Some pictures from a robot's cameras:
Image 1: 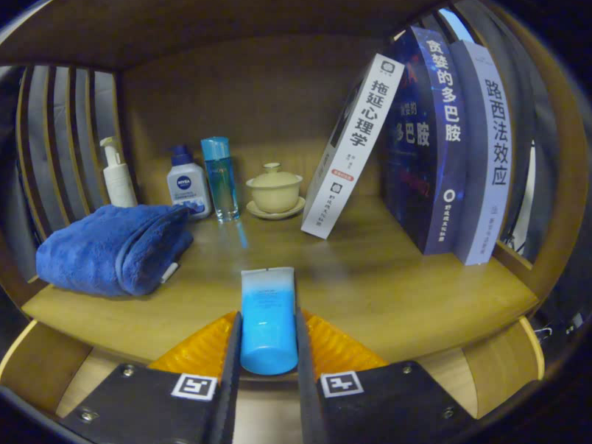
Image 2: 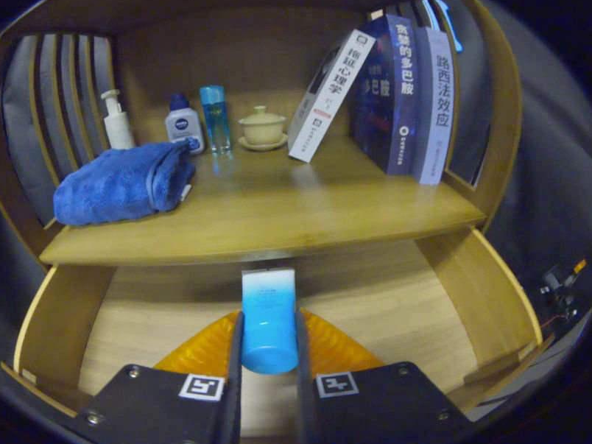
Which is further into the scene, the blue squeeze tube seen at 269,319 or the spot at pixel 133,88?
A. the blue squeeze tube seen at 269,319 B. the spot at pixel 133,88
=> B
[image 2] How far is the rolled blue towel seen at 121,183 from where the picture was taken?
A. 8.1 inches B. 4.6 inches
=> A
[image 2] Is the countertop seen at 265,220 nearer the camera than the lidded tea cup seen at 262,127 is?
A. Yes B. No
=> A
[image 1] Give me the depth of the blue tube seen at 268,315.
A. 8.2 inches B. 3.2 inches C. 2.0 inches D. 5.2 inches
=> D
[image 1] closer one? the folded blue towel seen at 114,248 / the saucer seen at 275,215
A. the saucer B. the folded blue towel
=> B
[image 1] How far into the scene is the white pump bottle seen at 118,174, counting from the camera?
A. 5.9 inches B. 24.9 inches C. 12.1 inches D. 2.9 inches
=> C
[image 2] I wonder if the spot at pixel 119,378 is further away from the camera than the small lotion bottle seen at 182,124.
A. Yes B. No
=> B
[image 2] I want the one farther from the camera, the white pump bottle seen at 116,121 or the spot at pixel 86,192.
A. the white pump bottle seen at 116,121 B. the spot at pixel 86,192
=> A
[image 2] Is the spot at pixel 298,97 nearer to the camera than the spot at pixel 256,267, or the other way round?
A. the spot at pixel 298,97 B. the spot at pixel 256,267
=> B
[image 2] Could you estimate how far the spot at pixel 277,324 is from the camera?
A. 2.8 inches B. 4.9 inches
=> B
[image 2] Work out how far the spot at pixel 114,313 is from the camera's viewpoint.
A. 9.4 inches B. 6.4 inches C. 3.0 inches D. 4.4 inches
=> A
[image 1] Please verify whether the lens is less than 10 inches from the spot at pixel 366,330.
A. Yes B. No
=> A
